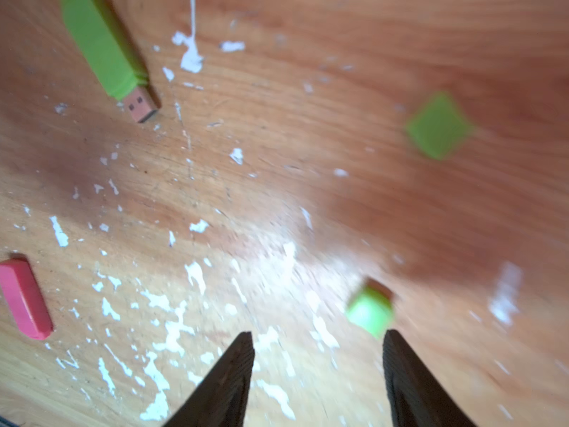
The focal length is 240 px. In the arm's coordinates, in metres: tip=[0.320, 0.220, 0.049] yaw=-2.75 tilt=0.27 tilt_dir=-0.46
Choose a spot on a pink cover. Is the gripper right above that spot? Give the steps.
Pink cover: pixel (36, 319)
Going straight down, the gripper lands at: (331, 296)
Error right in the image ≈ -0.210 m
Error up in the image ≈ -0.043 m
Image right, in the arm's axes = (cos(yaw), sin(yaw)) = (cos(-2.75), sin(-2.75)) = (-0.924, -0.382)
Image up, in the arm's axes = (-sin(yaw), cos(yaw)) = (0.382, -0.924)
Move = error right · image right + error up · image up = -0.210 · (-0.924, -0.382) + (-0.043) · (0.382, -0.924) = (0.178, 0.120) m
Target = tip + move = (0.320, 0.220) + (0.178, 0.120) = (0.498, 0.340) m
Length of the move = √(0.178² + 0.120²) = 0.215 m
Lined up (within 0.02 m)? 0.215 ≥ 0.02, so no
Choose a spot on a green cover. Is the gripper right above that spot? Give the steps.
Green cover: pixel (439, 126)
Going straight down, the gripper lands at: (331, 296)
Error right in the image ≈ 0.040 m
Error up in the image ≈ 0.079 m
Image right, in the arm's axes = (cos(yaw), sin(yaw)) = (cos(-2.75), sin(-2.75)) = (-0.924, -0.382)
Image up, in the arm's axes = (-sin(yaw), cos(yaw)) = (0.382, -0.924)
Move = error right · image right + error up · image up = 0.040 · (-0.924, -0.382) + 0.079 · (0.382, -0.924) = (-0.007, -0.088) m
Target = tip + move = (0.320, 0.220) + (-0.007, -0.088) = (0.313, 0.132) m
Length of the move = √((-0.007)² + (-0.088)²) = 0.088 m
Lined up (within 0.02 m)? 0.088 ≥ 0.02, so no
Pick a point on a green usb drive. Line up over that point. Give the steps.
Green usb drive: pixel (92, 25)
Going straight down, the gripper lands at: (331, 296)
Error right in the image ≈ -0.106 m
Error up in the image ≈ 0.117 m
Image right, in the arm's axes = (cos(yaw), sin(yaw)) = (cos(-2.75), sin(-2.75)) = (-0.924, -0.382)
Image up, in the arm's axes = (-sin(yaw), cos(yaw)) = (0.382, -0.924)
Move = error right · image right + error up · image up = -0.106 · (-0.924, -0.382) + 0.117 · (0.382, -0.924) = (0.143, -0.068) m
Target = tip + move = (0.320, 0.220) + (0.143, -0.068) = (0.463, 0.152) m
Length of the move = √(0.143² + (-0.068)²) = 0.158 m
Lined up to begin with (within 0.02 m)? 0.158 ≥ 0.02, so no
